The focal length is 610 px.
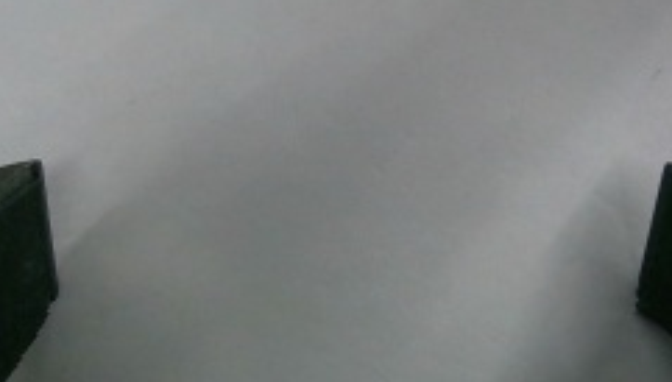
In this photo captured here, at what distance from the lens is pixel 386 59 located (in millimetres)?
116

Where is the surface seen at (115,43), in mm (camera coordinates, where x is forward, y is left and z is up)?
(113, 43, 29)

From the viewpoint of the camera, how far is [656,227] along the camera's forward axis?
0.288 ft

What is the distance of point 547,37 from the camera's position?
0.394 feet

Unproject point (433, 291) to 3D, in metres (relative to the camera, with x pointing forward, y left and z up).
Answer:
(0.102, -0.016, -0.016)

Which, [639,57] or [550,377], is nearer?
[550,377]

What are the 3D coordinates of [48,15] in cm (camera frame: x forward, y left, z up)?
(11.5, 5.7, 3.5)

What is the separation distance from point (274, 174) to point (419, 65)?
35mm

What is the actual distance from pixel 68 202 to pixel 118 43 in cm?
3.3

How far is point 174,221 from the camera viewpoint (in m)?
0.102

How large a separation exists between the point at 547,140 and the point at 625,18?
3.4 cm

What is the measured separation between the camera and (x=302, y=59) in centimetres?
11.5

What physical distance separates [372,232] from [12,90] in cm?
7.2

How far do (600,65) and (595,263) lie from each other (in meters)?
0.040

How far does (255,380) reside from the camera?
0.312ft

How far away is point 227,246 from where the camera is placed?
10.2 cm

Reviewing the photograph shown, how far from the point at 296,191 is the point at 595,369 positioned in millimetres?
55

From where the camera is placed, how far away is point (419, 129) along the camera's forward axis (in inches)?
4.39

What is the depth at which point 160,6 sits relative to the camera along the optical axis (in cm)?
11.7
